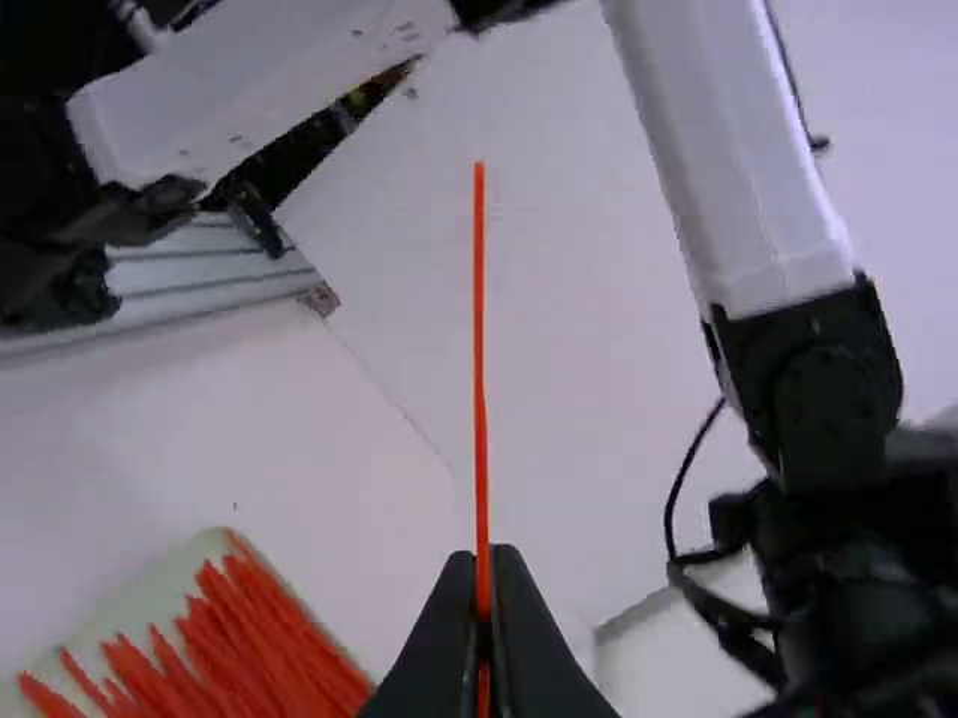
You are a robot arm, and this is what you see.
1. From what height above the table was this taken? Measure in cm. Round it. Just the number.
34
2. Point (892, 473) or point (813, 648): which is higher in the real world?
point (892, 473)
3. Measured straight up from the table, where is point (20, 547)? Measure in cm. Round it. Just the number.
0
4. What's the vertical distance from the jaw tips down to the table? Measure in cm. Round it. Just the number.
30
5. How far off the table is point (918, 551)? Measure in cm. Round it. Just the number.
37
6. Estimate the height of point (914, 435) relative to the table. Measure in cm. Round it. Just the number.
40
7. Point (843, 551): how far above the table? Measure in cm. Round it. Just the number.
35
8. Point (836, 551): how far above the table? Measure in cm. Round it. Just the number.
34
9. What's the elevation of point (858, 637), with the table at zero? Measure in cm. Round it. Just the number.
33
